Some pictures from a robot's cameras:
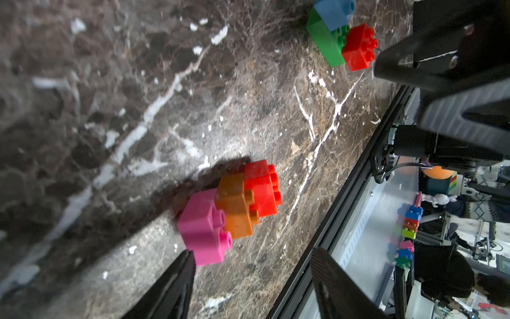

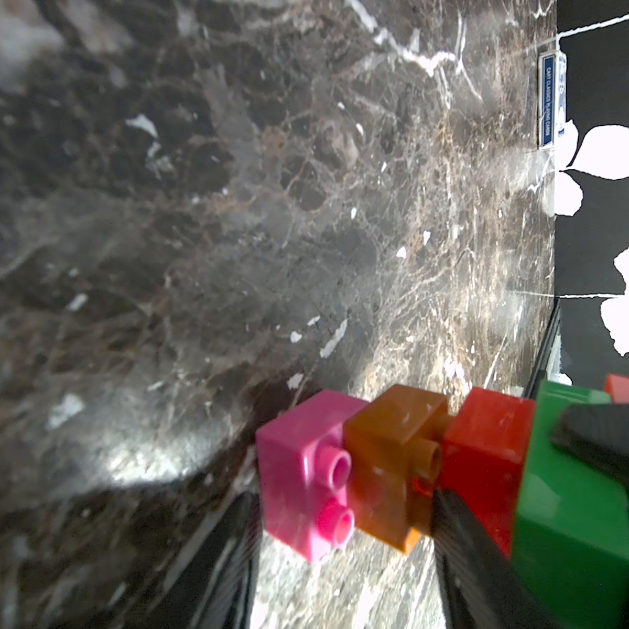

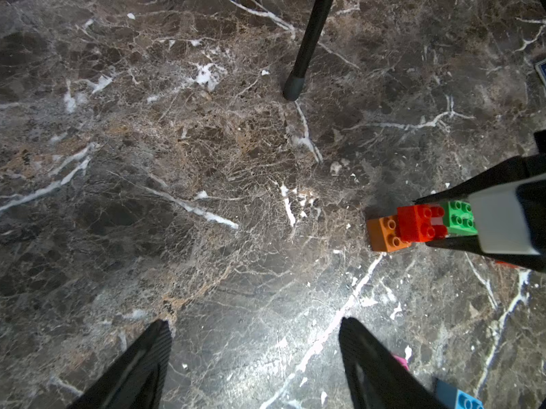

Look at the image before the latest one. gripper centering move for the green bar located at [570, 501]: Right by 4.6 cm, up by 2.3 cm.
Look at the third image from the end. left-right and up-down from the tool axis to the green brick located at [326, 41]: Right by 8.4 cm, up by 10.3 cm.
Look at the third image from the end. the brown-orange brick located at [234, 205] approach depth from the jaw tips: 2.8 cm.
